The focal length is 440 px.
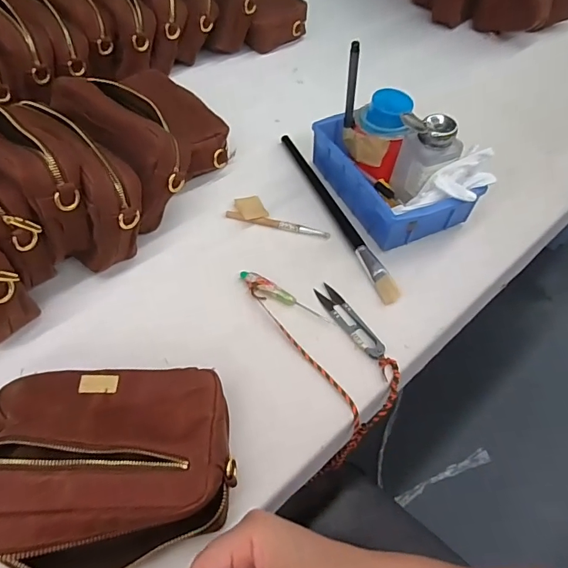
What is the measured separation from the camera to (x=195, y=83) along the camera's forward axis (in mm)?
745

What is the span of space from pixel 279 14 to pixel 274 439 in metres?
0.73

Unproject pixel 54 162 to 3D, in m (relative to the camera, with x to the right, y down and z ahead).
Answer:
(-0.209, -0.111, 0.400)

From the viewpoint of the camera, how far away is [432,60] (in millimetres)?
791

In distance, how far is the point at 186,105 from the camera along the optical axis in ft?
1.95

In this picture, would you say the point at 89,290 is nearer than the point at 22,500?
No

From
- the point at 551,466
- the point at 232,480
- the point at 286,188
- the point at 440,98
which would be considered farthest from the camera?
the point at 551,466

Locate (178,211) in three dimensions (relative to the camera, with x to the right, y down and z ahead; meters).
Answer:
(-0.134, -0.092, 0.559)

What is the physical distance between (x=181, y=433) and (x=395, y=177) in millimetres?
407

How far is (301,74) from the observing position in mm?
790

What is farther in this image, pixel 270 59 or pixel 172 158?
pixel 270 59

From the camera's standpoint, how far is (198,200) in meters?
0.57

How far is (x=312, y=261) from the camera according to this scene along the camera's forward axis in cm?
51.0

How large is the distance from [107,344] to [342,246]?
0.922ft

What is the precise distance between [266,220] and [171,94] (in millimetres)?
236

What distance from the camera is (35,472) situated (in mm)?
283

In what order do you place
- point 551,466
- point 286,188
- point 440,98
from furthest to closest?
point 551,466, point 440,98, point 286,188

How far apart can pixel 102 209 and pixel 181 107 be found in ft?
0.76

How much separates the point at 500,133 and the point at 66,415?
701 millimetres

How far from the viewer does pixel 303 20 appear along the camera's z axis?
0.80 metres

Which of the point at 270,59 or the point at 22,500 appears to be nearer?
the point at 22,500

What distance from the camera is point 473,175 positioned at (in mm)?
506

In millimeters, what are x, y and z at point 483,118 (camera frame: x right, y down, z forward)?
(327, -271, 720)
